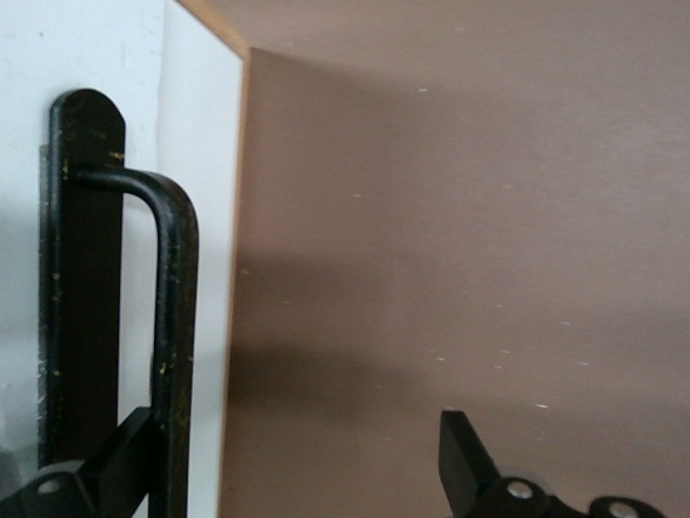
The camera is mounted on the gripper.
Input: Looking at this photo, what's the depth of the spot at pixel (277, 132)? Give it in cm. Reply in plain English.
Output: Its depth is about 29.0 cm.
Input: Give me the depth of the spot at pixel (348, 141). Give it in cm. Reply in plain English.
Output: 28.2 cm or so.
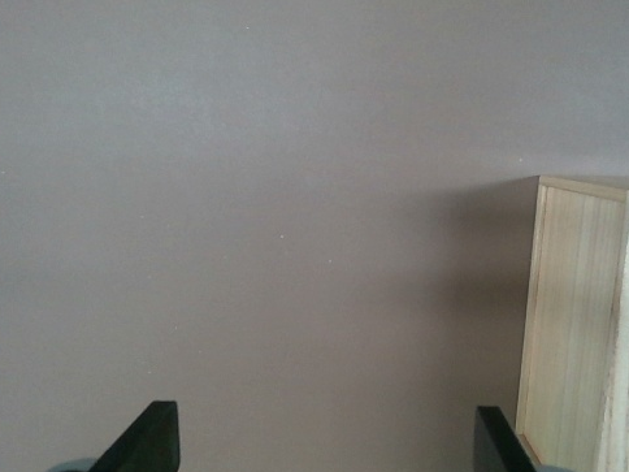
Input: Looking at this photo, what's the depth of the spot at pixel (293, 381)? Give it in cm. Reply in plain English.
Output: Its depth is about 65.7 cm.
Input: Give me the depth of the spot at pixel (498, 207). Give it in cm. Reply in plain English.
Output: 60.0 cm or so.
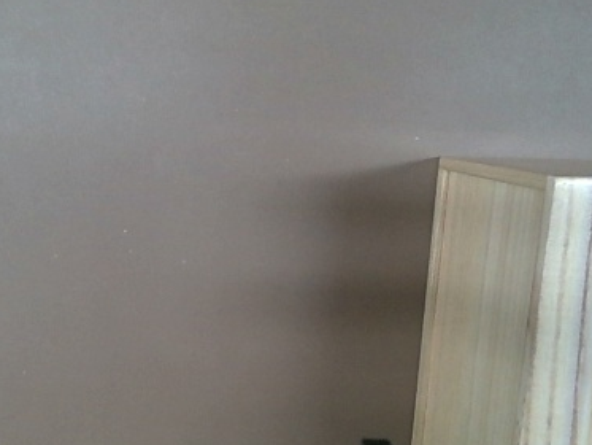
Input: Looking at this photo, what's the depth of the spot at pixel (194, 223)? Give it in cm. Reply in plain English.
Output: Its depth is about 61.4 cm.
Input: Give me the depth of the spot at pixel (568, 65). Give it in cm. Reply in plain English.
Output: 64.0 cm or so.
